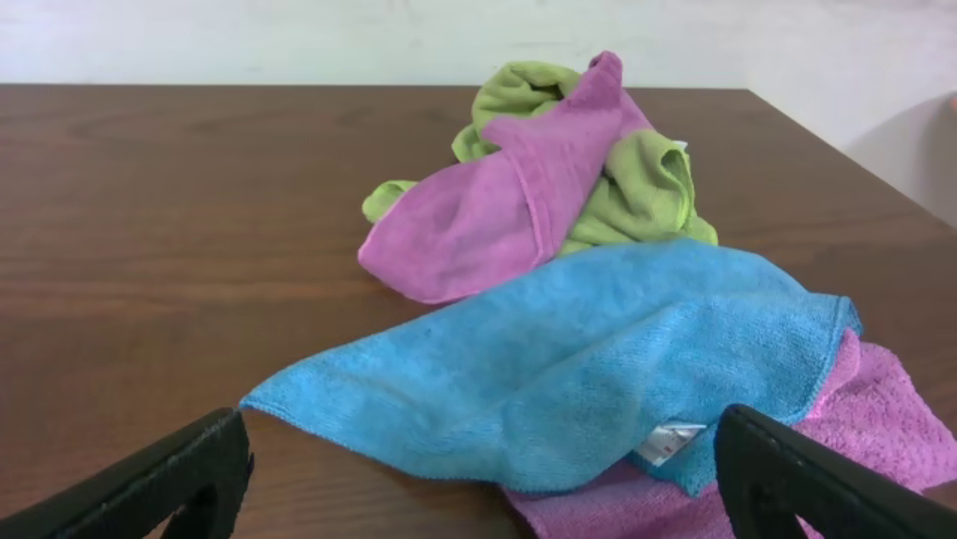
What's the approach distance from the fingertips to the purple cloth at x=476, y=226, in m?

0.224 meters

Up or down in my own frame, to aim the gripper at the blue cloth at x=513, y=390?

down

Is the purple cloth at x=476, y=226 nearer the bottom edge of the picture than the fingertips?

nope

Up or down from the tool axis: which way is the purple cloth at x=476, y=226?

down

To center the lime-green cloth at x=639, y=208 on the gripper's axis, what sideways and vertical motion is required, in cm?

right 11.4 centimeters, then down 3.3 centimeters

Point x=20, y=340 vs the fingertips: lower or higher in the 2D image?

higher

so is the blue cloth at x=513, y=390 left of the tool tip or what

nope

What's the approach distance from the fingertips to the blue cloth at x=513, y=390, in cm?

13.4 centimeters

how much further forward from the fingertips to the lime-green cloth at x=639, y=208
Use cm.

25.5 centimeters

